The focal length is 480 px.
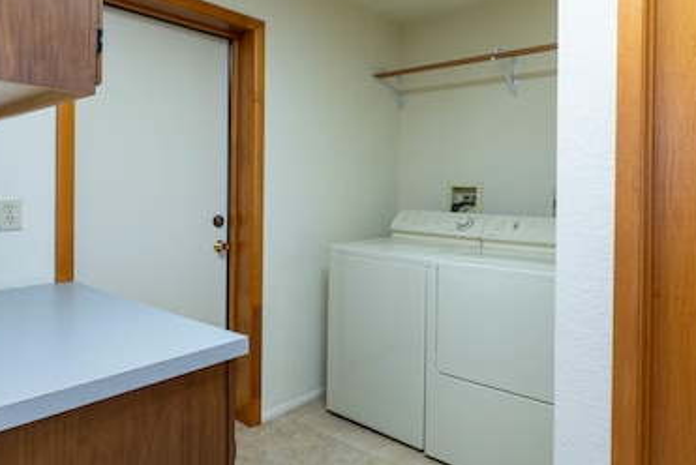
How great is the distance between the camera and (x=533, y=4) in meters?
2.50

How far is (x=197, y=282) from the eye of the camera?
2.45m

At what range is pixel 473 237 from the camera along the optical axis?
247 cm

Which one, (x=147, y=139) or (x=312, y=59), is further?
(x=312, y=59)

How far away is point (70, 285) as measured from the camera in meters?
1.79

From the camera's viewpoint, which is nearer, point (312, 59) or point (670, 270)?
point (670, 270)

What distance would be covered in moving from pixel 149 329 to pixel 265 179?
1353mm

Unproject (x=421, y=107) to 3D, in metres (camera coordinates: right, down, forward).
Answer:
(0.49, -0.82, 3.06)

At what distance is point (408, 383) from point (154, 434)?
1.49 meters

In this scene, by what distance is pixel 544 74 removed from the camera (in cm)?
247

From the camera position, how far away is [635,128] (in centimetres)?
104

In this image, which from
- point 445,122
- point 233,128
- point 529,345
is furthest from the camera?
point 445,122

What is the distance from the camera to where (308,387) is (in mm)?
2832

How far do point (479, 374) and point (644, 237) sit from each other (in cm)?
115

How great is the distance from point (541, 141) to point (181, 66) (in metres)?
1.87

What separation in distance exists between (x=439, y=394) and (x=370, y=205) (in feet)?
4.16

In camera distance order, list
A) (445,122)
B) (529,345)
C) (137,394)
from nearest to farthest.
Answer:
(137,394) < (529,345) < (445,122)

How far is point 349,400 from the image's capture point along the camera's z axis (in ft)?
8.54

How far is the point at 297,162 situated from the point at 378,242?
0.64 metres

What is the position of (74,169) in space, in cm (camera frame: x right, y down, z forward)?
(-102, -25, 192)

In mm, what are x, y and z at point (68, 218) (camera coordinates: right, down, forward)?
(-1007, -64, 1880)

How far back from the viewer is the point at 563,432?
1.24m

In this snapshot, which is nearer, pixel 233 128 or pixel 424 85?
pixel 233 128
